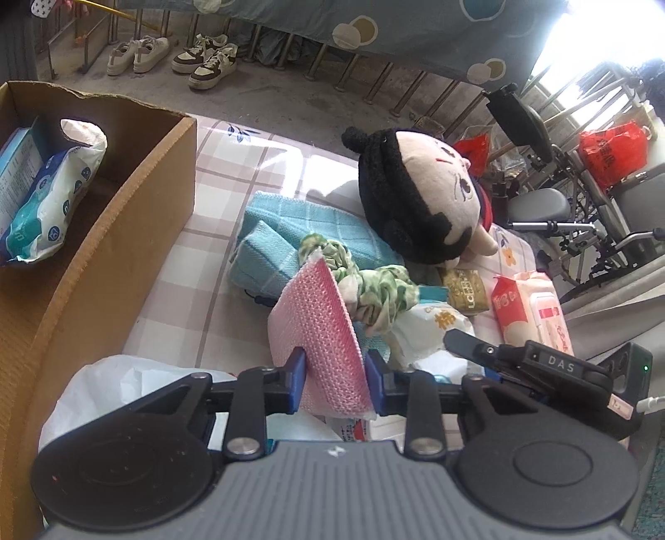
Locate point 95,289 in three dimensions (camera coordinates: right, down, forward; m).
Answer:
(-0.135, 0.002, 0.135)

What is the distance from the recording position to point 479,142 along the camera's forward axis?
103.3 cm

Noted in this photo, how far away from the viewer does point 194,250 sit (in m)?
0.263

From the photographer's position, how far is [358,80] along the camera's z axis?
1.196m

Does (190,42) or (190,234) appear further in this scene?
(190,42)

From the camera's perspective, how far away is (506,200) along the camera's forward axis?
751 millimetres

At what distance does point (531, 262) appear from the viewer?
471 mm

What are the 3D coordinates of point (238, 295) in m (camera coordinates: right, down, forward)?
(-0.086, 0.009, 0.260)

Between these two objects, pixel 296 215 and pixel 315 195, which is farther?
pixel 315 195

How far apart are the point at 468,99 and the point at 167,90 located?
132.9 centimetres

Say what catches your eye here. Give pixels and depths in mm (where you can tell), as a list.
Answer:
- gold packet [466, 289]: 334 mm
- open cardboard box [125, 233]: 151 mm
- green-and-white fabric scrunchie [370, 287]
- tissue pack [50, 200]
- pink bubble-textured pouch [316, 328]: 132 mm
- wheelchair [582, 216]

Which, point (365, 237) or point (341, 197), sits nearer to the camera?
point (365, 237)

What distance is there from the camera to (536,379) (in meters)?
0.172

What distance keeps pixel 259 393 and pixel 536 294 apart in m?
0.403

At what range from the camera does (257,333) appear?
25.2 centimetres

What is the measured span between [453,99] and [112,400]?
1611 millimetres

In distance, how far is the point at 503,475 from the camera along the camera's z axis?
47mm

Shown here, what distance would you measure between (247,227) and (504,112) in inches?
37.99
